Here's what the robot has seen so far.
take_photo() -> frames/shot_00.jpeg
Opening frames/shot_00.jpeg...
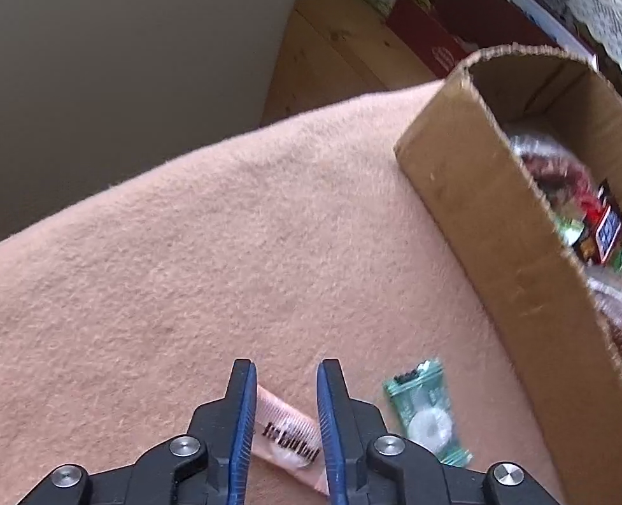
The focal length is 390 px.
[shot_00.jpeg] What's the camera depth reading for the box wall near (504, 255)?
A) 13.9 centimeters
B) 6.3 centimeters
A)
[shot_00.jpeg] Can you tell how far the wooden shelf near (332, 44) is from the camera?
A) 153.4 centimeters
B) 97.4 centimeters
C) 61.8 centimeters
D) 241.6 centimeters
C)
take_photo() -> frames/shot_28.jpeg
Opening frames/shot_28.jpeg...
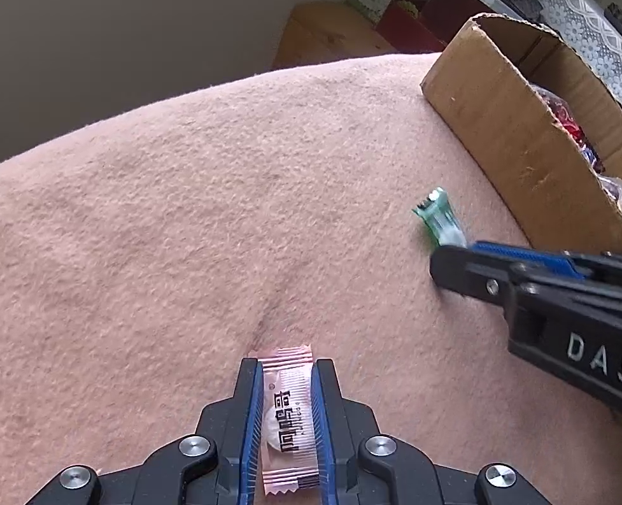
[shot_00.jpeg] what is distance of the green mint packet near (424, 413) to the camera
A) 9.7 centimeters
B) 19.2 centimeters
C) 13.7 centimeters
C)
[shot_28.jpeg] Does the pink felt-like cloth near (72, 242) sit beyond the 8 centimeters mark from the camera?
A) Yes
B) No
A)
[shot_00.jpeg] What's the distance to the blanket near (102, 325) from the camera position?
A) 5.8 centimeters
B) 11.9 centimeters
B)
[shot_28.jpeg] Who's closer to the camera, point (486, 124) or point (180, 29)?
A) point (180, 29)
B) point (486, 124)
B)
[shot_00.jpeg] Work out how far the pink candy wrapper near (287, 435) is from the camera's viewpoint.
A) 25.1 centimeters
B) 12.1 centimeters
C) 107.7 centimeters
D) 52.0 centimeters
B)
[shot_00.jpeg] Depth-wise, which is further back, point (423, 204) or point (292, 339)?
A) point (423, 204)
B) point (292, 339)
A)
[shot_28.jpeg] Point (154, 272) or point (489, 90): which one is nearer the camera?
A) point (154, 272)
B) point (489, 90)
A)
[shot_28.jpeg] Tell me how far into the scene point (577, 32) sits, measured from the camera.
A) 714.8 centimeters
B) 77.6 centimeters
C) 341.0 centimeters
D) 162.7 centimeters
B)
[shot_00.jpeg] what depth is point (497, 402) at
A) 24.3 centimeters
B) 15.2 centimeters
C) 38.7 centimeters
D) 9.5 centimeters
B)
